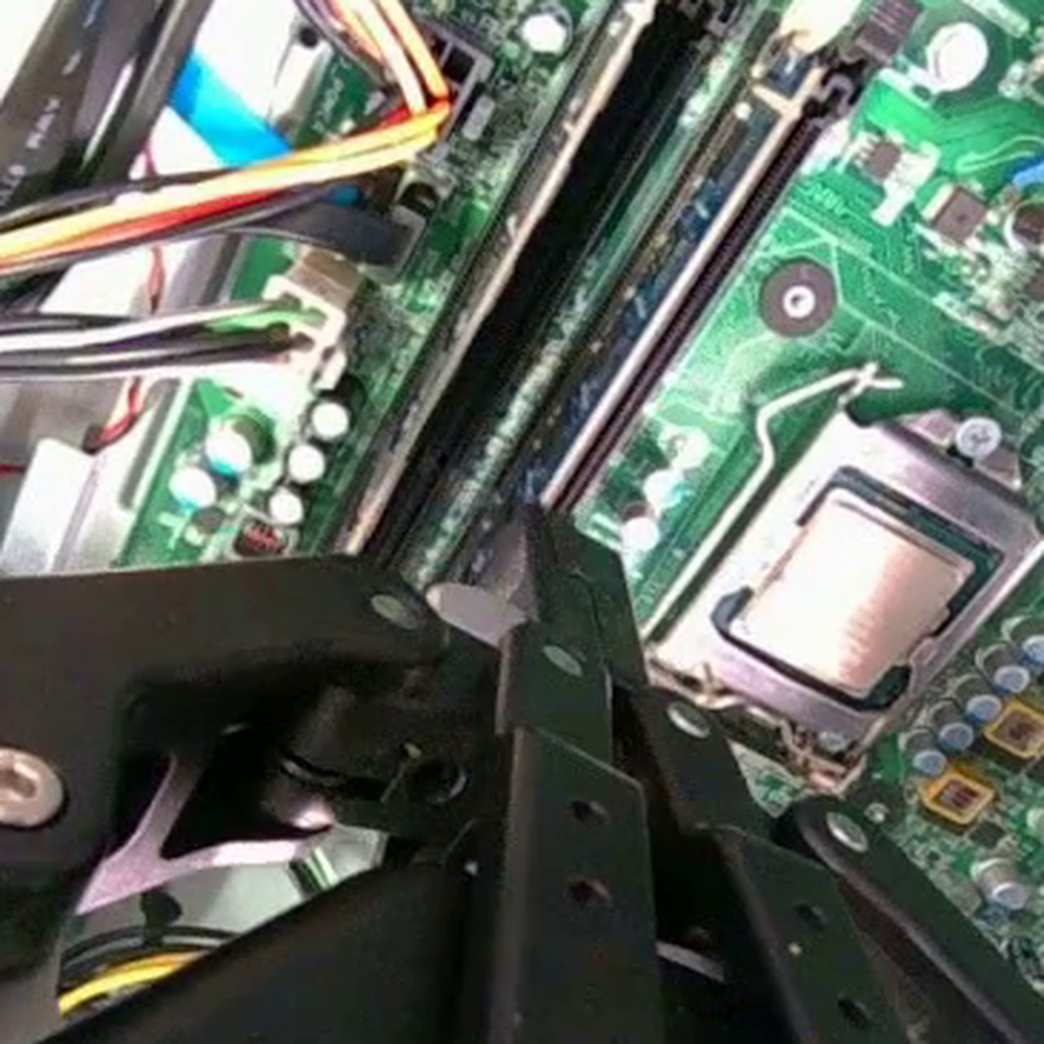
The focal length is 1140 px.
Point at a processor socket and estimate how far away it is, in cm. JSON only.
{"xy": [888, 547], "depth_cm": 19.4}
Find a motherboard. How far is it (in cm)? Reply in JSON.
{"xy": [945, 356], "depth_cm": 18.3}
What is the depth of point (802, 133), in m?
0.163
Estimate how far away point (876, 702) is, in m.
0.211
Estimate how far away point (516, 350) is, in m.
0.186
